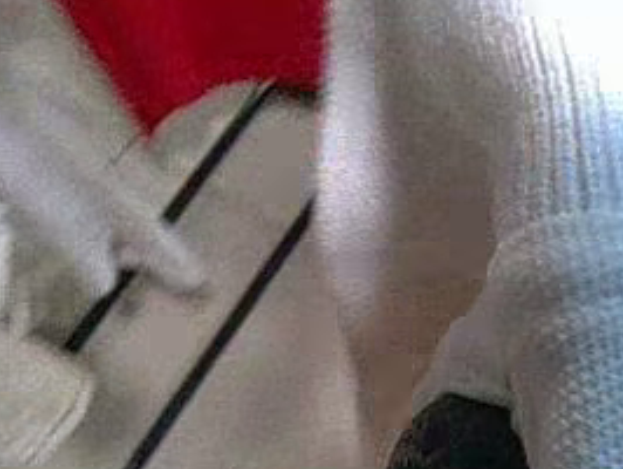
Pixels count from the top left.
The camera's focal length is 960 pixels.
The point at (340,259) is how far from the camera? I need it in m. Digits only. 0.120
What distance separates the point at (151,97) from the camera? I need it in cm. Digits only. 91.9
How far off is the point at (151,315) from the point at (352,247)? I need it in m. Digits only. 0.966
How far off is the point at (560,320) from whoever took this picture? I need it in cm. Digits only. 6.3
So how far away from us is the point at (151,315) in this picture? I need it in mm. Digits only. 1063
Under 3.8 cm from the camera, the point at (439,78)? No.
